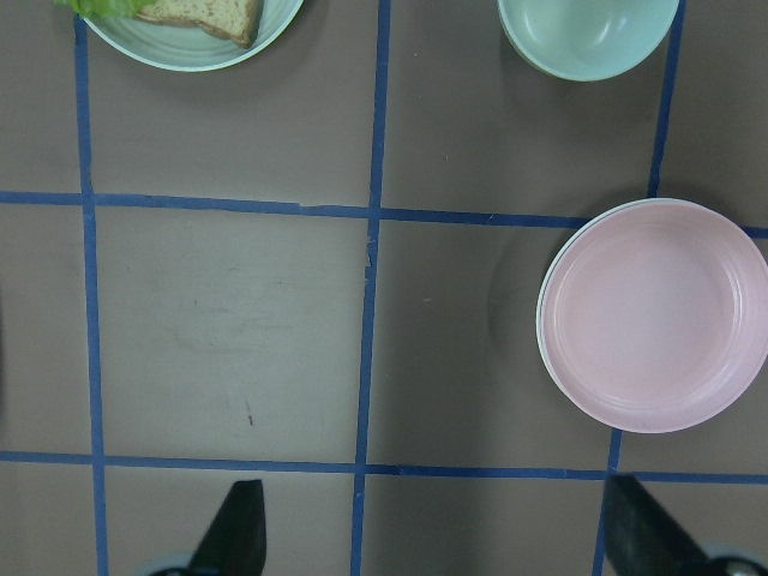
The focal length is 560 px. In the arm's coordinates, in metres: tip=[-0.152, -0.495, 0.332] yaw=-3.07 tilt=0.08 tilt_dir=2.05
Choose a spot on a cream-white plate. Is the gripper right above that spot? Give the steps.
Cream-white plate: pixel (177, 48)
Where the gripper would land: (388, 284)
Error right in the image ≈ -0.169 m
Error up in the image ≈ 0.198 m
Image right, in the arm's axes = (cos(yaw), sin(yaw)) = (cos(-3.07), sin(-3.07)) = (-0.997, -0.072)
Image up, in the arm's axes = (-sin(yaw), cos(yaw)) = (0.072, -0.997)
Move = error right × image right + error up × image up = -0.169 × (-0.997, -0.072) + 0.198 × (0.072, -0.997) = (0.183, -0.185) m
New position = tip + move = (-0.152, -0.495) + (0.183, -0.185) = (0.031, -0.680) m
Distance to move = √(0.183² + (-0.185)²) = 0.260 m
Lined up (within 0.02 m)? 0.260 ≥ 0.02, so no
